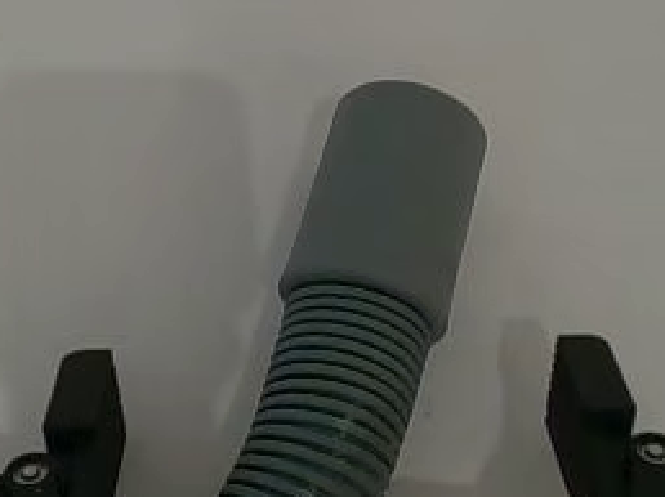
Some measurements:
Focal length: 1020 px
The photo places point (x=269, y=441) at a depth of 138mm.
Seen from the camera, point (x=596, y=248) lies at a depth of 203mm.
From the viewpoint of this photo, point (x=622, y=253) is 203mm away.
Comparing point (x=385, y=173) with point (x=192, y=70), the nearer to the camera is point (x=385, y=173).
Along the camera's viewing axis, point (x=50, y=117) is 193mm out.
